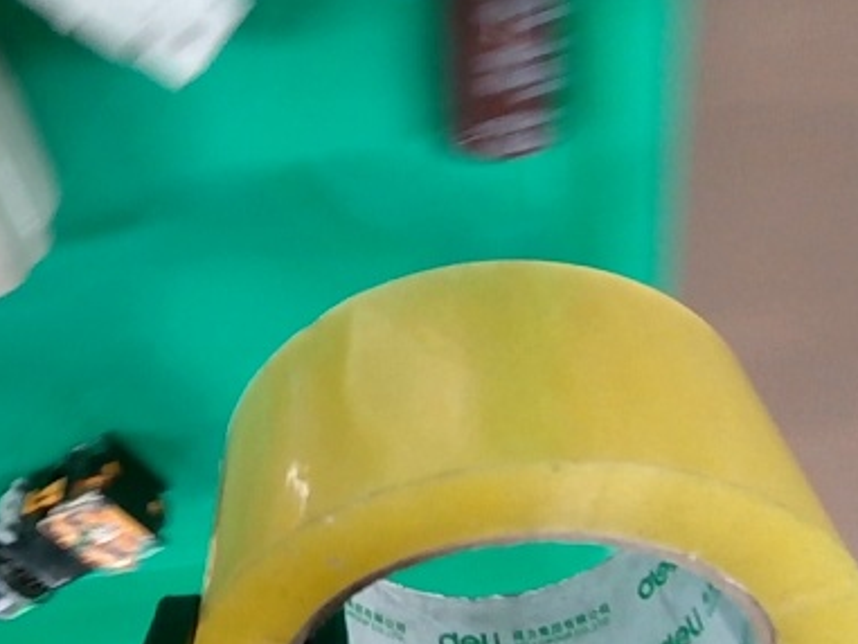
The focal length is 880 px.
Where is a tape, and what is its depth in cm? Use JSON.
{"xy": [507, 401], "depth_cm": 12.2}
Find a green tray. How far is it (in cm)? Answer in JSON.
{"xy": [237, 203], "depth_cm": 24.2}
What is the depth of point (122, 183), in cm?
23.8
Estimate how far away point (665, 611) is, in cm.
17.4
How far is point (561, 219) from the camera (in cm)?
23.9
